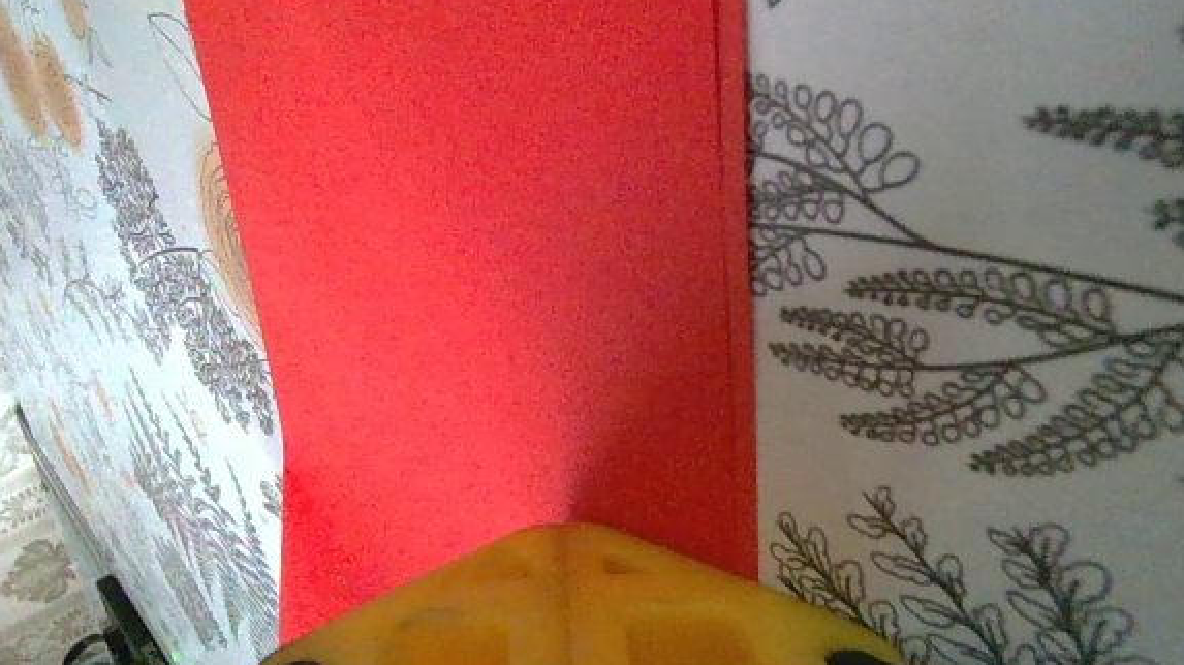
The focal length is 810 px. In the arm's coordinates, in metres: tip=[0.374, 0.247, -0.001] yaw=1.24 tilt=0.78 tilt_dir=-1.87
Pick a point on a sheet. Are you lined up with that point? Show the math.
Sheet: pixel (478, 133)
Going straight down, the gripper lands at: (579, 560)
Gap right in the image ≈ -0.013 m
Gap up in the image ≈ 0.050 m
Image right, in the arm's axes = (cos(yaw), sin(yaw)) = (cos(1.24), sin(1.24)) = (0.325, 0.946)
Image up, in the arm's axes = (-sin(yaw), cos(yaw)) = (-0.946, 0.325)
Move = gap right · image right + gap up · image up = -0.013 · (0.325, 0.946) + 0.050 · (-0.946, 0.325) = (-0.052, 0.004) m
New position = tip + move = (0.374, 0.247) + (-0.052, 0.004) = (0.322, 0.251) m
Distance to move = √((-0.052)² + 0.004²) = 0.052 m
Lined up (within 0.02 m)? 0.052 ≥ 0.02, so no
